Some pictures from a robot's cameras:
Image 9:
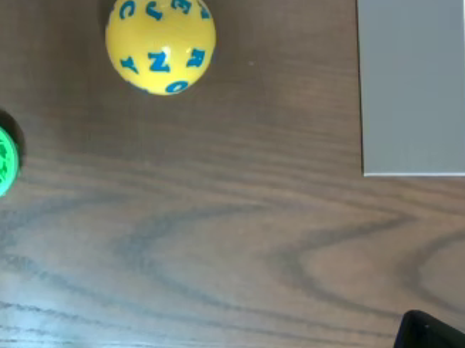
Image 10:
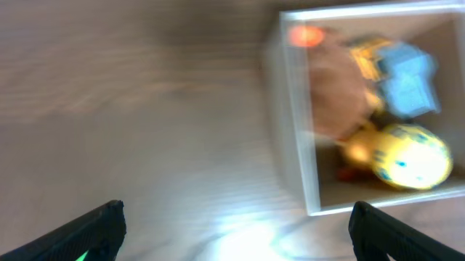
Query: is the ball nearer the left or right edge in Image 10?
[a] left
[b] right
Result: [b] right
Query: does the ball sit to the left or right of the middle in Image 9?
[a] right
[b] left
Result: [b] left
